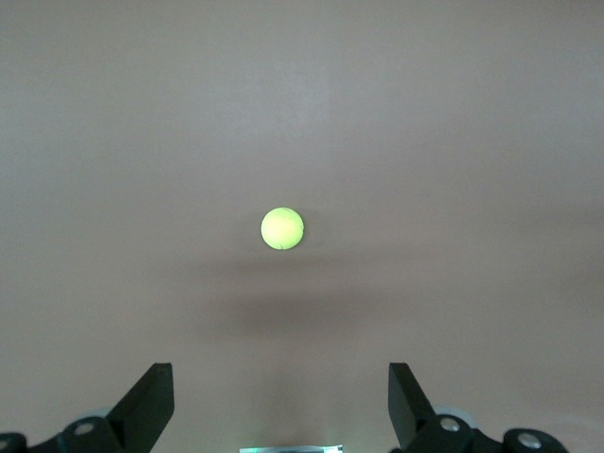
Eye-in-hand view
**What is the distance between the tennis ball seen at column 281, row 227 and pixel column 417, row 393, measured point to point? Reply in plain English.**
Looks like 450 mm.

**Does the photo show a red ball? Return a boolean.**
false

